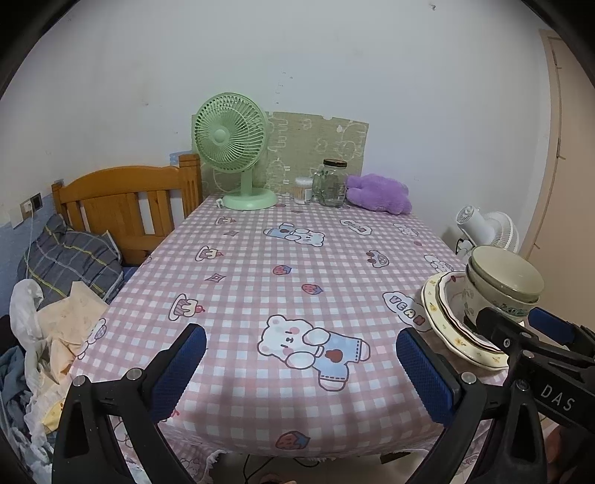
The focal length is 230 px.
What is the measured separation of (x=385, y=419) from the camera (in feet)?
0.58

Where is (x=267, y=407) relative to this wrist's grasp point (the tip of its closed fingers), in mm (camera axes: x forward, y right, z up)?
(55, -31, -107)

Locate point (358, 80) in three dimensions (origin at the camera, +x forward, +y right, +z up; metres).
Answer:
(0.542, 0.184, 0.569)

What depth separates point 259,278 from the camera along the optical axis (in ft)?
1.17

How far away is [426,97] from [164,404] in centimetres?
92.7

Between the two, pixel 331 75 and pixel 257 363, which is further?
pixel 331 75

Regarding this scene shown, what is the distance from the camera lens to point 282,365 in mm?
231

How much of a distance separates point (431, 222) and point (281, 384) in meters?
0.86

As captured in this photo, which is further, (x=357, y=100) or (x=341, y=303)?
(x=357, y=100)

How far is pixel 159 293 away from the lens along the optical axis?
0.30m

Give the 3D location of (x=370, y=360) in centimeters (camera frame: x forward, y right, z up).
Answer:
(24.1, 8.3, -11.8)

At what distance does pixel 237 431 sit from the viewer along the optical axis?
16.0 centimetres

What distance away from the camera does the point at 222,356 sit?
0.759 ft

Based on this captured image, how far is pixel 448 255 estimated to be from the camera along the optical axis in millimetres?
481

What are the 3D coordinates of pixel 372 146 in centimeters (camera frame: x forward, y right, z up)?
(66.4, 23.9, 37.7)

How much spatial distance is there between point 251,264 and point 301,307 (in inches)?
5.08

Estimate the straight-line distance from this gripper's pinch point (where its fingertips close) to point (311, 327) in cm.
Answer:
16.0

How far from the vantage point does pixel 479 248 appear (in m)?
0.25

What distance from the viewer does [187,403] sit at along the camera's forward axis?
175 millimetres

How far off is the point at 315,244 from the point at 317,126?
0.43m

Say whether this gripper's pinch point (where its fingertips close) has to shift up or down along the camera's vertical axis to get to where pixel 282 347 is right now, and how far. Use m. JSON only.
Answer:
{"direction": "down", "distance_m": 0.066}

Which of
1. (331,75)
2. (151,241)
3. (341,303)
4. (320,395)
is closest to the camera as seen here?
(320,395)

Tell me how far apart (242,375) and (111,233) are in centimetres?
99.0

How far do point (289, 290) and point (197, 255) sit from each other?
19.3cm

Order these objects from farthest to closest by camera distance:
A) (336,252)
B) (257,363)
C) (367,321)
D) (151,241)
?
(151,241)
(336,252)
(367,321)
(257,363)

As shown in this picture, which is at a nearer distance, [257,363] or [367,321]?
[257,363]

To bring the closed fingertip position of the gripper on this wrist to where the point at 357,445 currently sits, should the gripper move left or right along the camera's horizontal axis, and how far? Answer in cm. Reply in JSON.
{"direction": "right", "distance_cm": 5.4}
